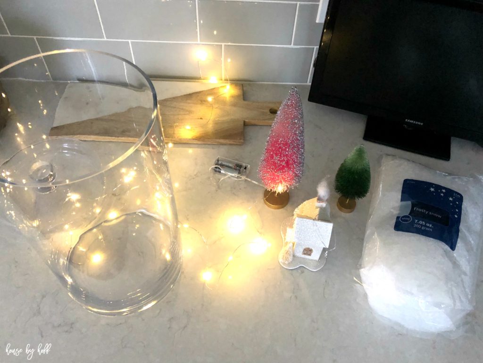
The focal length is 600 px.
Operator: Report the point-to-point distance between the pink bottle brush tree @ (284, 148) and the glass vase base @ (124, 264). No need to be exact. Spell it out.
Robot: twelve inches
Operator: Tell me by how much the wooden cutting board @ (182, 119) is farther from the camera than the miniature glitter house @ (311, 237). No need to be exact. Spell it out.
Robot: eight inches
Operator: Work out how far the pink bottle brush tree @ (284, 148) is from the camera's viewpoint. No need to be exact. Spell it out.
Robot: thirty-six inches
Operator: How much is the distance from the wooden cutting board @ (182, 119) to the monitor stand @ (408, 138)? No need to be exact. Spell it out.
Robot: seventeen inches
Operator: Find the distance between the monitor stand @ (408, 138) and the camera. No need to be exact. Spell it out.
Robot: forty-four inches
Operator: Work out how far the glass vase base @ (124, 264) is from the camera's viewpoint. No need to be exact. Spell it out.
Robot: thirty-seven inches
